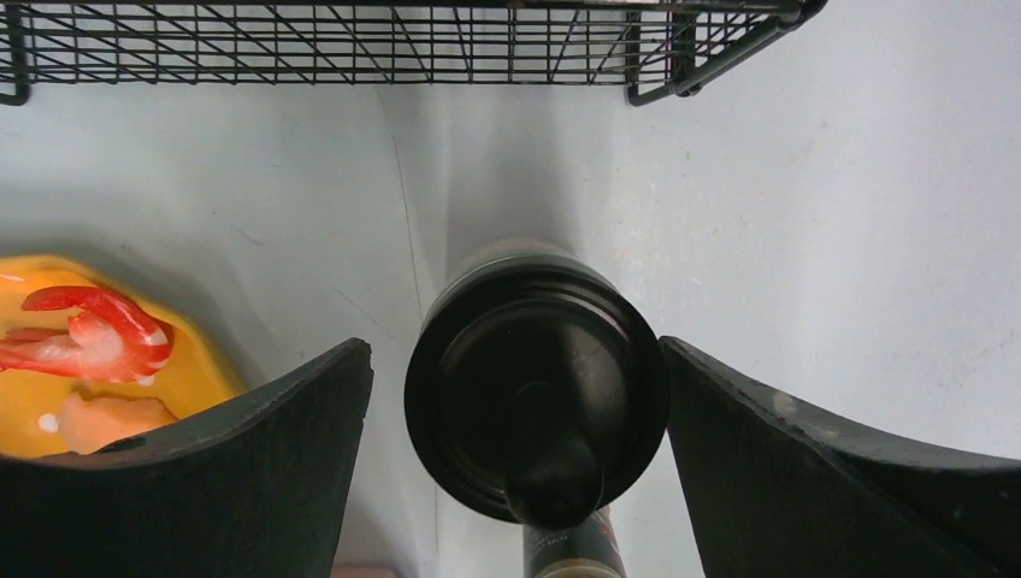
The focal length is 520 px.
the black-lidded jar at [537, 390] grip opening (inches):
2.4
